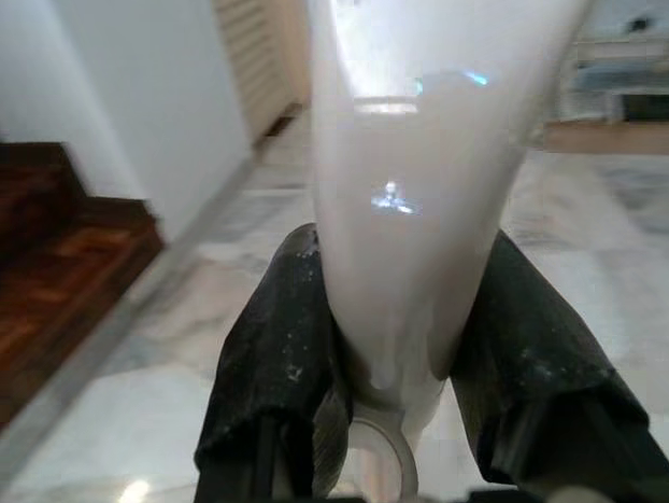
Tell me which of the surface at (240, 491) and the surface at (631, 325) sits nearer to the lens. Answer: The surface at (240, 491)
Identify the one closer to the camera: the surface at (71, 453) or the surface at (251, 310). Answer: The surface at (251, 310)
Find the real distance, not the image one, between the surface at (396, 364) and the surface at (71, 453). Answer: 104.1cm
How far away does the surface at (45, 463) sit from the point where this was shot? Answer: 86.7cm
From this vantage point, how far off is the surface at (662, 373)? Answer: 84.2cm
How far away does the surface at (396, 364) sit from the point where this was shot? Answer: 6.2cm
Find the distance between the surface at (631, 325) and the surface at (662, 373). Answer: 11.1cm
